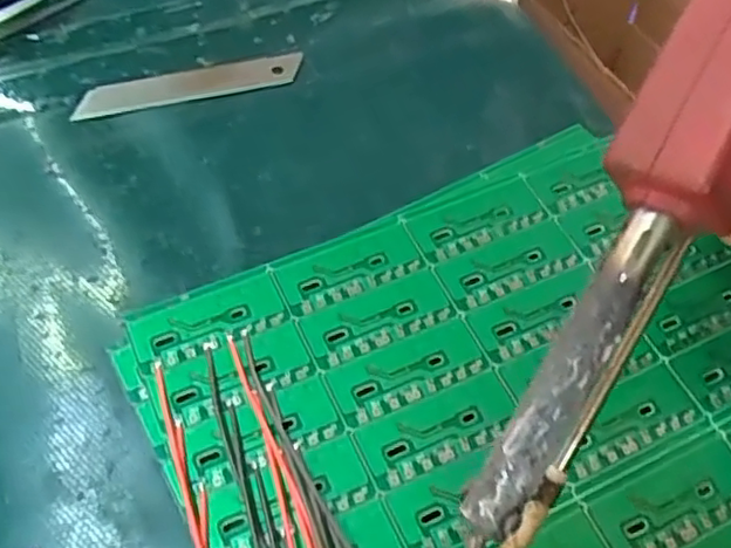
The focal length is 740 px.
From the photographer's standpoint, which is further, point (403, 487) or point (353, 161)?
point (353, 161)

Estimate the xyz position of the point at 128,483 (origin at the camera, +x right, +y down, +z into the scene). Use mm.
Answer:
(-74, 65, 231)

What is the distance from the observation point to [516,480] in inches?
6.46

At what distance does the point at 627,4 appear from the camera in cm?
120.4

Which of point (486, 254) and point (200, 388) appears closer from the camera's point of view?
point (200, 388)

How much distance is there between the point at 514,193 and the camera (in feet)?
0.85

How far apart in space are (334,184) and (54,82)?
0.13m

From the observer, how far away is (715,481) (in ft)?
0.67

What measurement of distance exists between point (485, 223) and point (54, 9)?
22.8cm

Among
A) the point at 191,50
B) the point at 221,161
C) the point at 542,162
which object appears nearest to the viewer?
the point at 542,162

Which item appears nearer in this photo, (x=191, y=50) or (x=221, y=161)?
(x=221, y=161)

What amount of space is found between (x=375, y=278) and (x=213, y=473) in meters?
0.08

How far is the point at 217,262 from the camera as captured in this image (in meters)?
0.28

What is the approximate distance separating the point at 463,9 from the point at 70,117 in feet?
0.62

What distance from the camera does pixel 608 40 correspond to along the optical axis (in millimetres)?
1226

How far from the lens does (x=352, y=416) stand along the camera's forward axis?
21.4 cm

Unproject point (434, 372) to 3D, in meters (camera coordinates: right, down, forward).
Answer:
(0.021, 0.030, 0.222)

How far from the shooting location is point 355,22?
0.35 m

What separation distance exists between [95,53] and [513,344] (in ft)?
0.75

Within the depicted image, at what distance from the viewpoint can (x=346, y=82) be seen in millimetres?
326

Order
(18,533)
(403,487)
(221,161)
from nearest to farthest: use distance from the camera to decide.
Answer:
(403,487), (18,533), (221,161)

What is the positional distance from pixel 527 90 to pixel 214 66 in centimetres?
14.0

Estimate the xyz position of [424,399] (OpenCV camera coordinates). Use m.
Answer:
(0.017, 0.037, 0.217)
